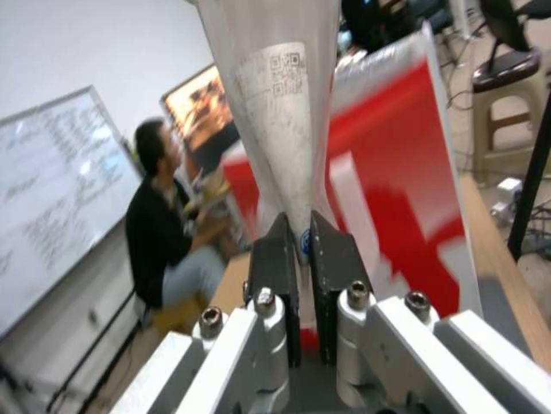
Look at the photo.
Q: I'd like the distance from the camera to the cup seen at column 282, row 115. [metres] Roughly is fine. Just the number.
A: 0.13
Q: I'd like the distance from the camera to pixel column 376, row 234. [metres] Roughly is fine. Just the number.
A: 0.33
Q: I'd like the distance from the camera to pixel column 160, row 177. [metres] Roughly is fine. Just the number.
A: 1.62
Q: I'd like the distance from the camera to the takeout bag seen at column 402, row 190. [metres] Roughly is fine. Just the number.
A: 0.30
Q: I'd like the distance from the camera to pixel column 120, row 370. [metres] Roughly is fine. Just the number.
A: 2.27
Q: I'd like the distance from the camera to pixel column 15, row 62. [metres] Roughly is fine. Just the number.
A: 2.04
